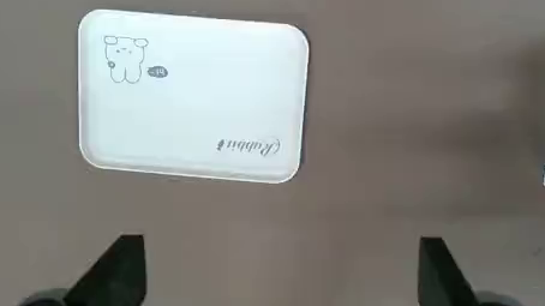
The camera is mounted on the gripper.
how long is the cream tray at pixel 193,96
a: 0.313 m
b: 0.740 m
c: 0.204 m
d: 0.481 m
=> a
how wide would u say the cream tray at pixel 193,96 is
a: 0.222 m
b: 0.074 m
c: 0.043 m
d: 0.128 m
=> a
